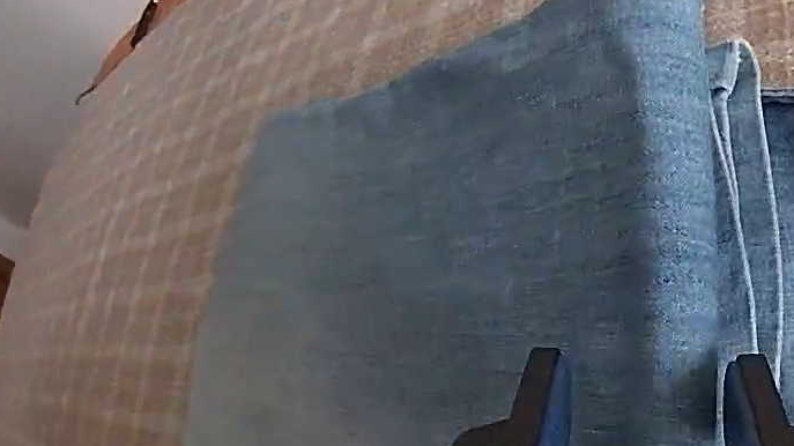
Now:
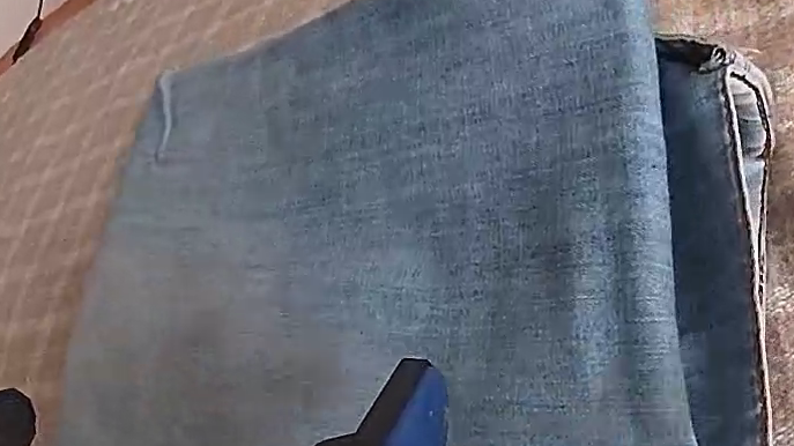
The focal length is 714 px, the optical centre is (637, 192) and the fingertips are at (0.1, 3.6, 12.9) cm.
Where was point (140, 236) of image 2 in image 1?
[259, 266]
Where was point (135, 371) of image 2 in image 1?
[256, 410]
